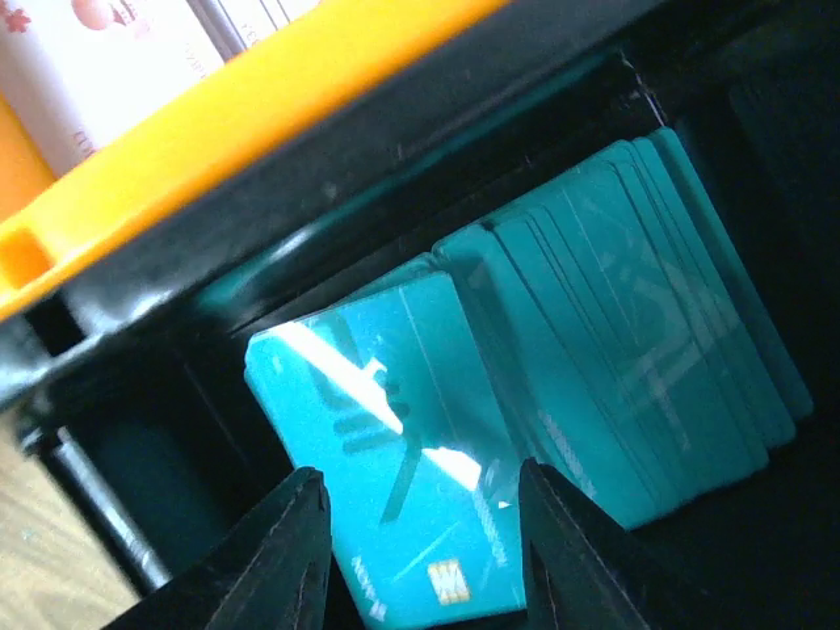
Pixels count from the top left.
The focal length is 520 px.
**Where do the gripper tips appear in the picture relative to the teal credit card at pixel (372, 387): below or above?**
Below.

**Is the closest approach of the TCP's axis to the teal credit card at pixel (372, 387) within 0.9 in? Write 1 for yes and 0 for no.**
1

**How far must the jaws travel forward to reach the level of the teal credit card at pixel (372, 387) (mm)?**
34 mm forward.

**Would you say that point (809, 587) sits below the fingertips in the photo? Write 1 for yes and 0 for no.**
1.

